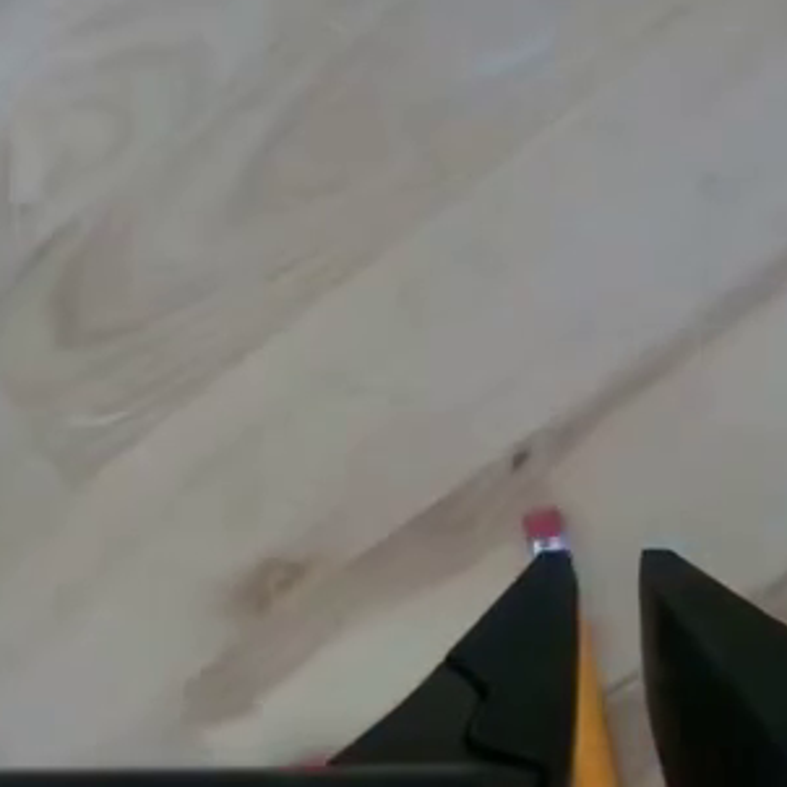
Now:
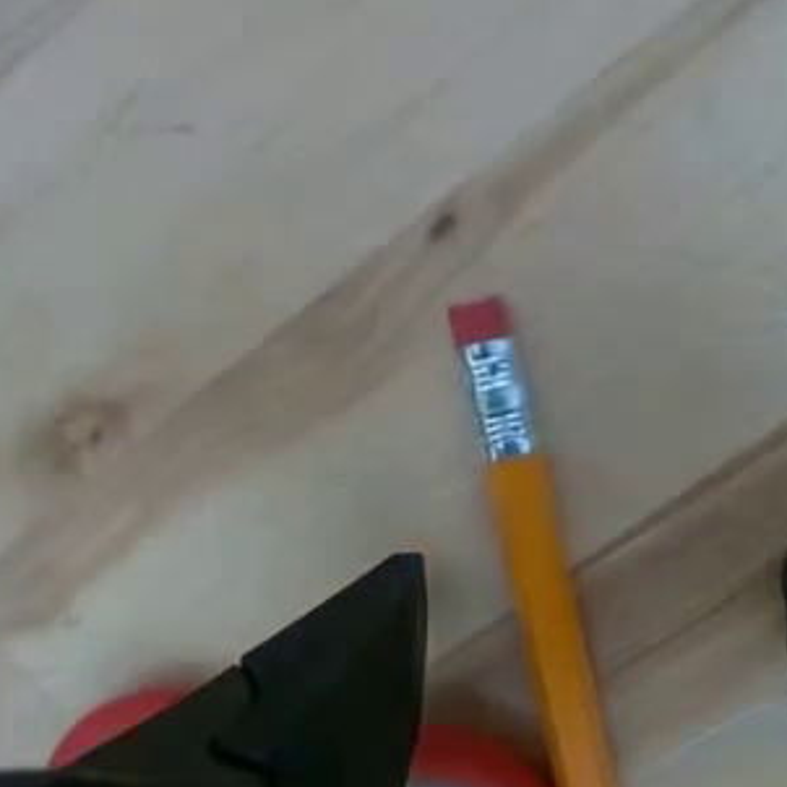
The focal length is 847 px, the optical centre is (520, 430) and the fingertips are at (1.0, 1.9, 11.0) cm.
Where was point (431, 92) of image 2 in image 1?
[515, 374]
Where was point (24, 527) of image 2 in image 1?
[227, 648]
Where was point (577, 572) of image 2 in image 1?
[606, 695]
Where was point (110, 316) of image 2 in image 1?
[298, 508]
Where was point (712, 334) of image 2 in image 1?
[699, 536]
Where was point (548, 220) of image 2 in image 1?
[591, 458]
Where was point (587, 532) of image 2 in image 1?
[613, 668]
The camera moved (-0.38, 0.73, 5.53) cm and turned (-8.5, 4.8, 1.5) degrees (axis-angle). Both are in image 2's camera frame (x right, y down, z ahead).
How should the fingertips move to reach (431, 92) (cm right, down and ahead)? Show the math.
In image 1: (515, 374)
Lens distortion: small
Corrected for the turn = (515, 374) rotated by (8.5, -4.8, -1.5) degrees = (440, 246)
Shift in y = 246 - 92 = 154 px
Pixels from centre = 246 - 430 = -184 px
Depth = (focal length × move down - pixels from centre × move ahead) / shift = (847 × 0.73 - (-184) × 5.53) / 154 = (618.31 - (-1017.52)) / 154 = 1635.83 / 154 = 10.6 cm
Right of the camera = (x - centre x) × depth / focal length = (431 - 520) × 10.6 / 847 = -1.1 cm
Down from the camera = (y - centre y) × depth / focal length = (92 - 430) × 10.6 / 847 = -4.2 cm
Offset = (right, down, depth) - fingertips = (-1.1, -4.2, 10.6) - (1.0, 1.9, 11.0) = (-2.1, -6.1, -0.4) cm
Between the fingers? no
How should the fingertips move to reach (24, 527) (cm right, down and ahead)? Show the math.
In image 1: (227, 648)
Lens distortion: small
Corrected for the turn = (227, 648) rotated by (8.5, -4.8, -1.5) degrees = (159, 531)
Shift in x = 159 - 24 = 135 px
Pixels from centre = 159 - 520 = -361 px
Depth = (focal length × move right - pixels from centre × move ahead) / shift = (847 × (-0.38) - (-361) × 5.53) / 135 = (-321.86 - (-1996.33)) / 135 = 1674.47 / 135 = 12.4 cm
Right of the camera = (x - centre x) × depth / focal length = (24 - 520) × 12.4 / 847 = -7.3 cm
Down from the camera = (y - centre y) × depth / focal length = (527 - 430) × 12.4 / 847 = 1.4 cm
Offset = (right, down, depth) - fingertips = (-7.3, 1.4, 12.4) - (1.0, 1.9, 11.0) = (-8.3, -0.5, 1.4) cm
Between the fingers? no
